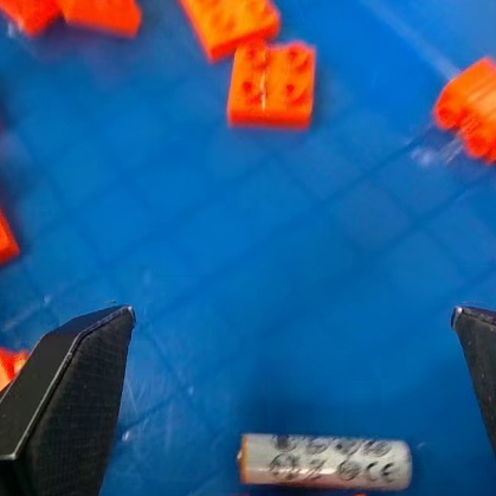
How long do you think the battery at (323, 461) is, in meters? 0.048
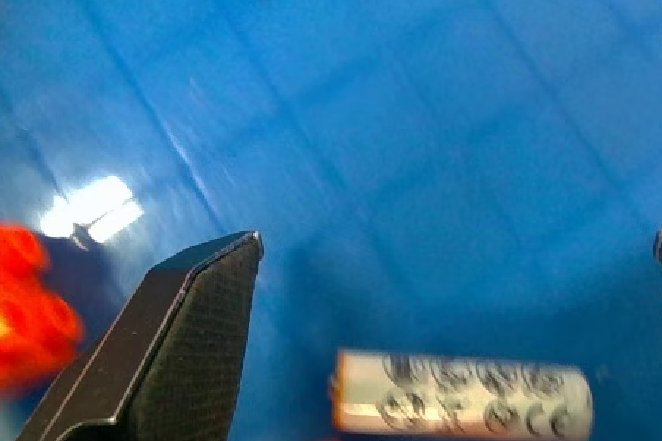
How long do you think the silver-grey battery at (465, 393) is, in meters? 0.049
